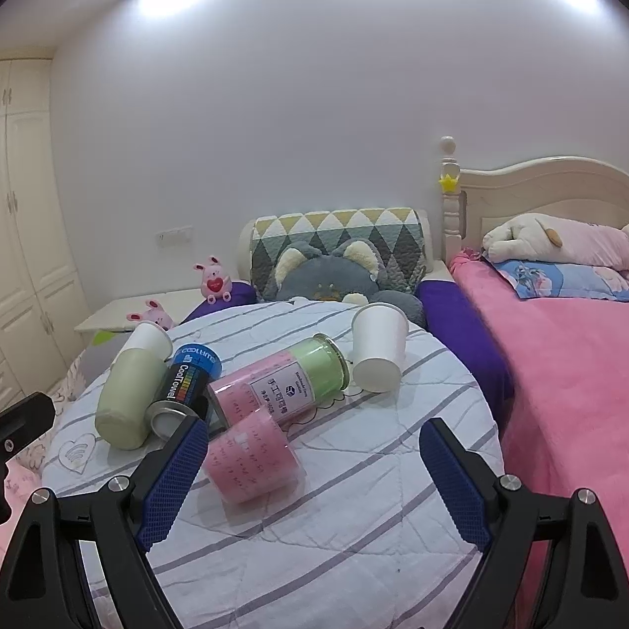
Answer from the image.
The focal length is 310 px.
is a 0.044 m opening between the fingers too small for the white paper cup at (379, 323)? True or false?
True.

In the wrist camera image, does the pink cup at (249, 460) need to be moved right or left to be at the white paper cup at (379, 323)?
Right.

In the image, to move the pink cup at (249, 460) to the white paper cup at (379, 323), is the direction down or up?
Up.

The white paper cup at (379, 323) is fixed in place. Closer to the camera or farther from it: which way does the pink cup at (249, 460) have to go to reach it?
Farther.

